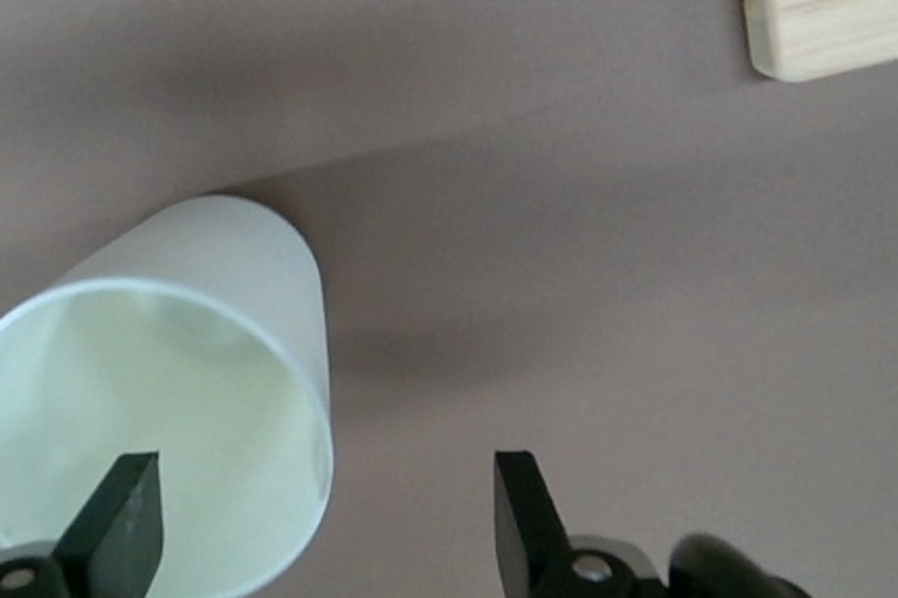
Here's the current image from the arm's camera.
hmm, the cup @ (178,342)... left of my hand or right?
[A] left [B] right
[A]

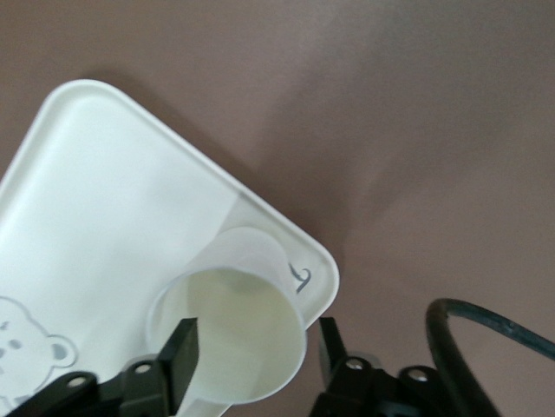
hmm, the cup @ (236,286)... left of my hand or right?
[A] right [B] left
[B]

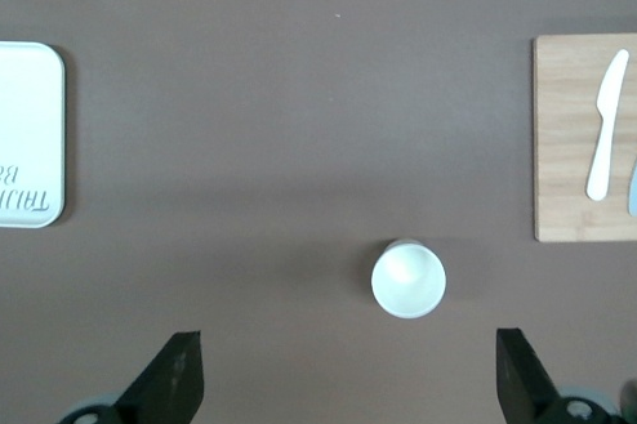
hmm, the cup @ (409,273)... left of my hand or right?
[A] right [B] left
[A]

